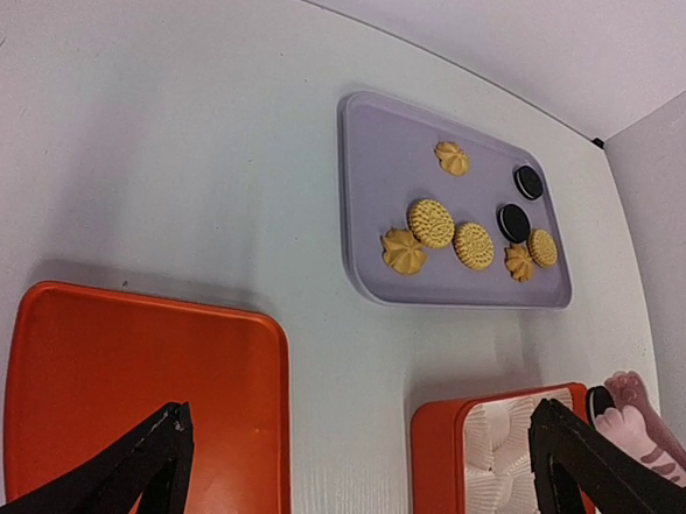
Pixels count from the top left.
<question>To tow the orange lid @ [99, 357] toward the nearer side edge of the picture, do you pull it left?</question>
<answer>yes</answer>
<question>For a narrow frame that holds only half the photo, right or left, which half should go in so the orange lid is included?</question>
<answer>left</answer>
